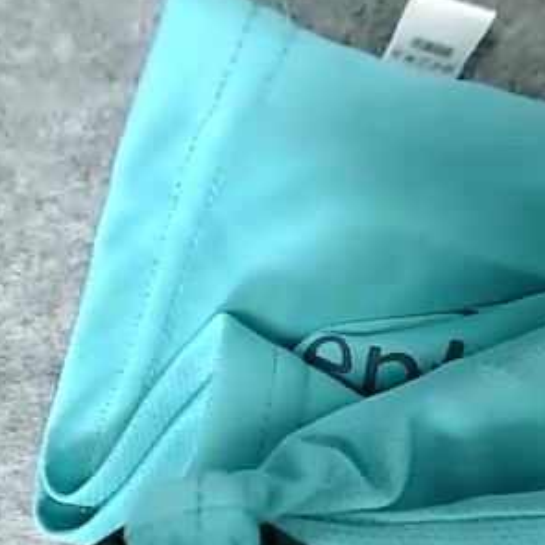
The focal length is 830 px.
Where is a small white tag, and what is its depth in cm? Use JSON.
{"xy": [438, 32], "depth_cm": 12.9}
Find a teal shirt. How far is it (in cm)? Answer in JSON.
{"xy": [427, 324], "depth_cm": 17.1}
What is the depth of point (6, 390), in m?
0.187
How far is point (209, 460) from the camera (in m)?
0.166
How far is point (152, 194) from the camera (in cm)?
15.1
